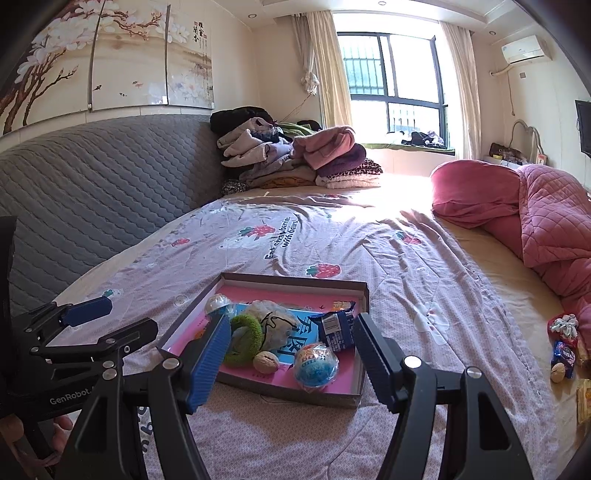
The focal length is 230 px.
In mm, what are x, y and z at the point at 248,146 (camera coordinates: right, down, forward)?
(-271, -673, 1233)

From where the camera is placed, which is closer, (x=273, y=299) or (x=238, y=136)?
(x=273, y=299)

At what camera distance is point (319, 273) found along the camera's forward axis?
485 millimetres

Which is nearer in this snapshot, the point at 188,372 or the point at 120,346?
the point at 188,372

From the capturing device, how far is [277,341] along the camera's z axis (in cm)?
30.1

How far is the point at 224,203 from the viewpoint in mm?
1041

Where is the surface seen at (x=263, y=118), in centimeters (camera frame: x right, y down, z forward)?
(-19.5, -92.1, 128.0)

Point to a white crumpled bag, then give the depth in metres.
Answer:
(275, 325), 0.309 metres

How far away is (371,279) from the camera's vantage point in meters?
0.444

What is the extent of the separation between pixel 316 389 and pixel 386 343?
0.544 ft

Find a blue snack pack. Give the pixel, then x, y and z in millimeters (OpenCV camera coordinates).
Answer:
(335,325), at (55, 87, 282)

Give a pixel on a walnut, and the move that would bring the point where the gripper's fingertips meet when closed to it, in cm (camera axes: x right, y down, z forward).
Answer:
[266,363], offset (-3.5, 9.5, 13.4)

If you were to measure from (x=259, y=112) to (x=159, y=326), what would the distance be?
4.746 ft

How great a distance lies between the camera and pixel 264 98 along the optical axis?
2306 mm

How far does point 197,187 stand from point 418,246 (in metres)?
1.136

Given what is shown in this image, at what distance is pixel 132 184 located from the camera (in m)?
0.752

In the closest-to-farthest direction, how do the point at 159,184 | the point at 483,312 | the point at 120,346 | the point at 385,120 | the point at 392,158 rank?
1. the point at 120,346
2. the point at 483,312
3. the point at 159,184
4. the point at 392,158
5. the point at 385,120

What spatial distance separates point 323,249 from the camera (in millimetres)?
565

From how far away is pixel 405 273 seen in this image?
0.437m

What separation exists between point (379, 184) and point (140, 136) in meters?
1.261

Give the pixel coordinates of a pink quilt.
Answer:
(547, 218)
